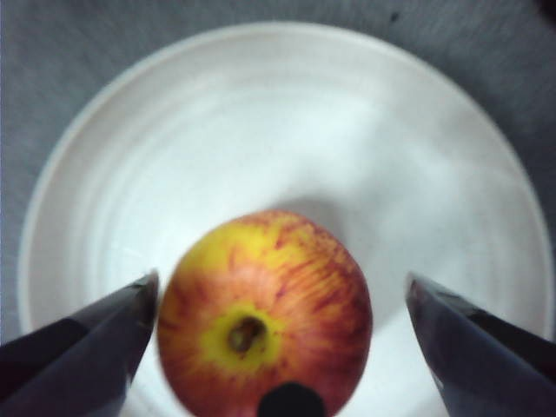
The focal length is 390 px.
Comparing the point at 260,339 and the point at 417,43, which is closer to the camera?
the point at 260,339

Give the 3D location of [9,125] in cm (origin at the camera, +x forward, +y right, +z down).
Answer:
(18.5, -13.0, -3.9)

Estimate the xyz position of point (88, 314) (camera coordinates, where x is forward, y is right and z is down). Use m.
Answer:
(0.099, -0.049, 0.027)

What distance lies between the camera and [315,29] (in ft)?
0.481

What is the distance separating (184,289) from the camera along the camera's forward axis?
4.32 inches

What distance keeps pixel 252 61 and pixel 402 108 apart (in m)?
0.064

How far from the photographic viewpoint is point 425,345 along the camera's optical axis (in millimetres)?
123

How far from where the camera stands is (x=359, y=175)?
0.572 feet

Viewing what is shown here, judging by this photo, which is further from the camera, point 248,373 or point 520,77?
point 520,77

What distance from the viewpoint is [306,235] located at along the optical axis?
114mm

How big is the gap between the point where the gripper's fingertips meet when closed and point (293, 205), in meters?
0.051

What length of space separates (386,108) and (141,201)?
0.114m

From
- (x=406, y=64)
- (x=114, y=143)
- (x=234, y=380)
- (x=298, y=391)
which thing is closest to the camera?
(x=298, y=391)

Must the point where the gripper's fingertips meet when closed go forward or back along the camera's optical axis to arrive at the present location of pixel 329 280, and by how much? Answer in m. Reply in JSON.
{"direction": "back", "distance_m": 0.026}

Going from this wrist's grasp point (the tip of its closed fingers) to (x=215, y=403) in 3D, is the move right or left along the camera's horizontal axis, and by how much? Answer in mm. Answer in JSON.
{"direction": "left", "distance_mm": 18}

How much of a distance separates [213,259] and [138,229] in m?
0.081

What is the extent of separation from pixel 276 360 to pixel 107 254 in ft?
0.339

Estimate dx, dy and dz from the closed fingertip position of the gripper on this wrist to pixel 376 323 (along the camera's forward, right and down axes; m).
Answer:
(0.040, 0.041, 0.026)

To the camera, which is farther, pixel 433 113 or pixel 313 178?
pixel 313 178

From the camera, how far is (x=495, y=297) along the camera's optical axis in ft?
0.523

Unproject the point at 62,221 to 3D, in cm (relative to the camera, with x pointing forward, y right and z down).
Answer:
(16.5, -9.3, 0.6)

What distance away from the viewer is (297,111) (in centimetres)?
17.2

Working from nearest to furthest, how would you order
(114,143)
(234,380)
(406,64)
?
(234,380), (406,64), (114,143)

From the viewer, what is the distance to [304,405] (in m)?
0.067

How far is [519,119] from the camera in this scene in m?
0.169

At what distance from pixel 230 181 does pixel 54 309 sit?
0.091m

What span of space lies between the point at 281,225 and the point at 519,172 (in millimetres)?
99
